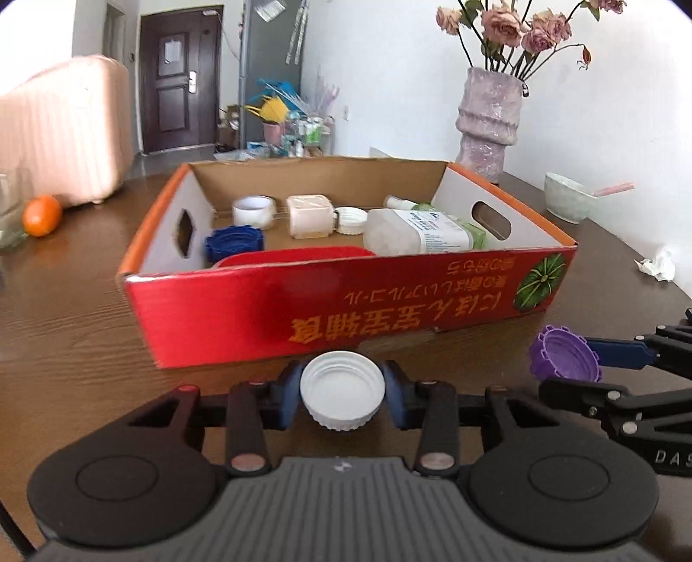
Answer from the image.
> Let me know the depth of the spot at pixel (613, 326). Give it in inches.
9.7
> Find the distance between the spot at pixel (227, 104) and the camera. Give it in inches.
147.9
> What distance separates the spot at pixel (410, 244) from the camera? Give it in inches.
10.0
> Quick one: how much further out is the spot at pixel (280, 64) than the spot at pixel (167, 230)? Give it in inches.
85.5
